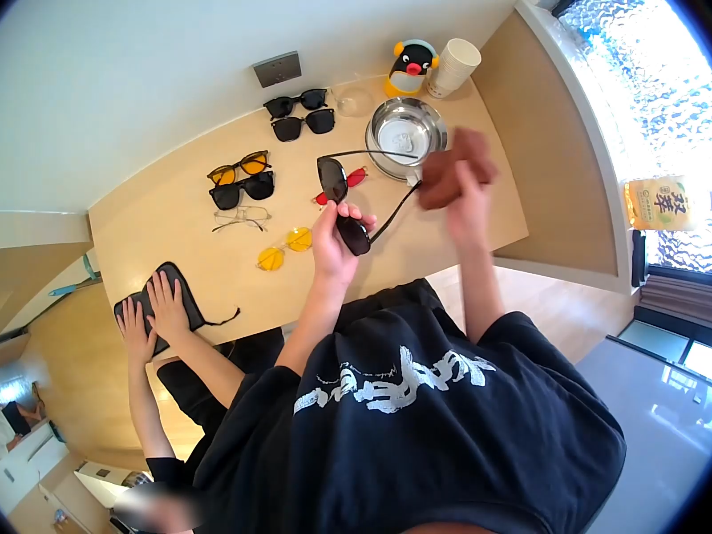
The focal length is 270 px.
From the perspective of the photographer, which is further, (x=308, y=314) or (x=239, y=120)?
(x=239, y=120)

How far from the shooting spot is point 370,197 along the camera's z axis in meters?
0.565

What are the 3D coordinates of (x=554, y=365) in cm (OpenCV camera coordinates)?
(23.6, 11.5, 24.4)

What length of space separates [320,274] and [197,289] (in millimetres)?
366

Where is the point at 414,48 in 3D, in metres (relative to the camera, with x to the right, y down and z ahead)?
(0.113, -0.390, 0.367)

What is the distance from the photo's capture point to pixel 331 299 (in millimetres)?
377

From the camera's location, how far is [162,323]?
0.514 metres

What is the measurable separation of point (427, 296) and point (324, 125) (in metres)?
0.564

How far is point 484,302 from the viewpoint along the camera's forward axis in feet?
1.203

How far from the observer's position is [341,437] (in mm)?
183

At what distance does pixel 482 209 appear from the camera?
1.165 feet

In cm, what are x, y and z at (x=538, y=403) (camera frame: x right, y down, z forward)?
(15.6, 11.4, 17.1)

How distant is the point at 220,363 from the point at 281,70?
0.619 metres

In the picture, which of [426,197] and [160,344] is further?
[160,344]

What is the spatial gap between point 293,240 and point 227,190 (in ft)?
0.602

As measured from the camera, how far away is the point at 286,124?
0.523 meters

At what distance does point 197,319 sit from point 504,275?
143.4 centimetres

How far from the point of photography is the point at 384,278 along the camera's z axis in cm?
58.7

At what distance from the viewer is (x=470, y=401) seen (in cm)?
19.3

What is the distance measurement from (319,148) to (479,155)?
34.7 cm

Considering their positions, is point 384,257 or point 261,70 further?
point 384,257
